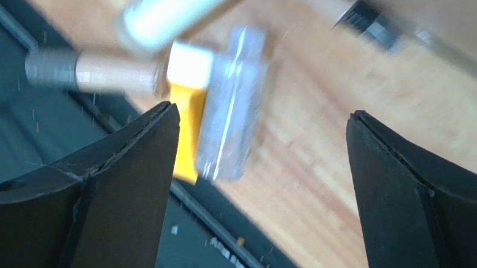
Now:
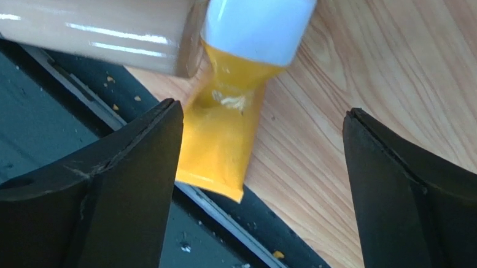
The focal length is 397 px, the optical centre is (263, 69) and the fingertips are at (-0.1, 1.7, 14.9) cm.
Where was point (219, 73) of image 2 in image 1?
[173, 94]
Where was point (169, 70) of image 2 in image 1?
[151, 94]
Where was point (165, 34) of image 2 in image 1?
[147, 76]
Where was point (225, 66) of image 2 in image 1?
[175, 91]
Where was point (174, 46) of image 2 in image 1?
[152, 81]
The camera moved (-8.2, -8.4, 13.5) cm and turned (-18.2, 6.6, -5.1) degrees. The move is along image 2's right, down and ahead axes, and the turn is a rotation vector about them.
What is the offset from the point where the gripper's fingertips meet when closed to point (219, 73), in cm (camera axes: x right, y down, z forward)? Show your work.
Same point in image 1: (173, 94)
Lens distortion: small
Corrected for the turn = (173, 94) rotated by (18.2, -6.6, 5.1) degrees = (123, -47)
Shift in y = -47 − 73 = -120 px
Pixels from centre = -47 − 69 = -116 px
Depth = (focal length × move down − pixels from centre × move ahead) ÷ shift = (397 × (-8.4) − (-116) × 13.5) ÷ (-120) = (-3334.8 − (-1566)) ÷ (-120) = -1768.8 ÷ (-120) = 14.7 cm
Right of the camera = (x − centre x) × depth ÷ focal length = (219 − 263) × 14.7 ÷ 397 = -1.6 cm
Down from the camera = (y − centre y) × depth ÷ focal length = (73 − 69) × 14.7 ÷ 397 = 0.1 cm
From the fingertips = (right, down, depth) − fingertips = (-1.6, 0.1, 14.7) − (-0.1, 1.7, 14.9) = (-1.5, -1.6, -0.2) cm
Between the fingers? maybe
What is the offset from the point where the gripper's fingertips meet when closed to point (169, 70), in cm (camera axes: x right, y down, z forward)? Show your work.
Same point in image 1: (151, 94)
Lens distortion: small
Corrected for the turn = (151, 94) rotated by (18.2, -6.6, 5.1) degrees = (98, -49)
Shift in y = -49 − 70 = -119 px
Pixels from centre = -49 − 69 = -118 px
Depth = (focal length × move down − pixels from centre × move ahead) ÷ shift = (397 × (-8.4) − (-118) × 13.5) ÷ (-119) = (-3334.8 − (-1593)) ÷ (-119) = -1741.8 ÷ (-119) = 14.6 cm
Right of the camera = (x − centre x) × depth ÷ focal length = (169 − 263) × 14.6 ÷ 397 = -3.5 cm
Down from the camera = (y − centre y) × depth ÷ focal length = (70 − 69) × 14.6 ÷ 397 = 0.0 cm
From the fingertips = (right, down, depth) − fingertips = (-3.5, 0.0, 14.6) − (-0.1, 1.7, 14.9) = (-3.4, -1.7, -0.3) cm
Between the fingers? maybe
